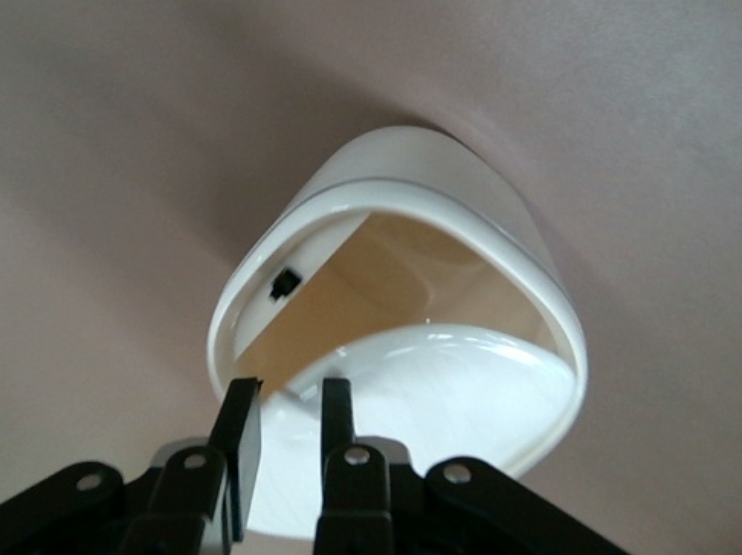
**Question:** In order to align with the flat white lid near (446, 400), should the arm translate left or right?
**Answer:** That's right.

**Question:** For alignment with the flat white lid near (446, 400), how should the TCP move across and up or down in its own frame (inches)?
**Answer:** Move the gripper 2.0 in to the right and 1.2 in down.

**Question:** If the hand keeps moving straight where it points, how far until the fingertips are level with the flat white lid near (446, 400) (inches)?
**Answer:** Approx. 2.2 in.

